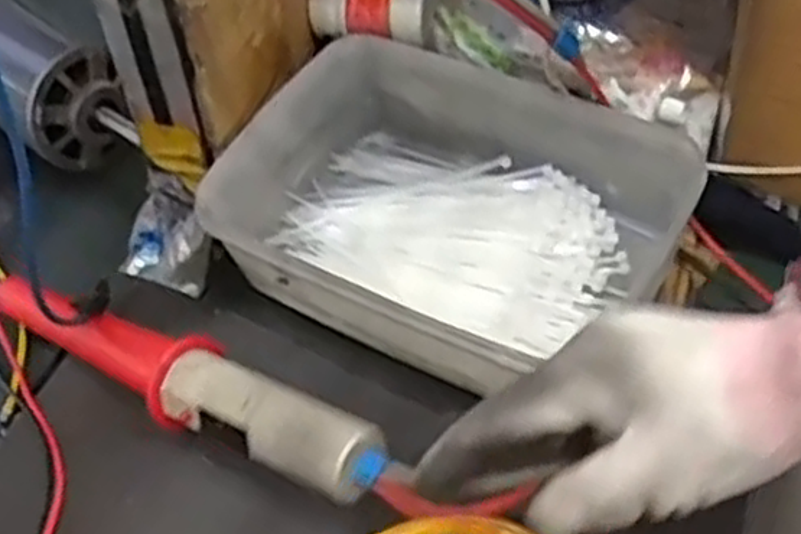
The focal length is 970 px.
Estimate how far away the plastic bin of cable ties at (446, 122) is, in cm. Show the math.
Endpoints: (248, 121), (653, 296)
Real span ≈ 22.5 cm
Span in the image = √((653 - 248)² + (296 - 121)²) = 441 px
Depth = focal length · real span / span in the image = 970 · 22.5 / 441 = 49.5 cm
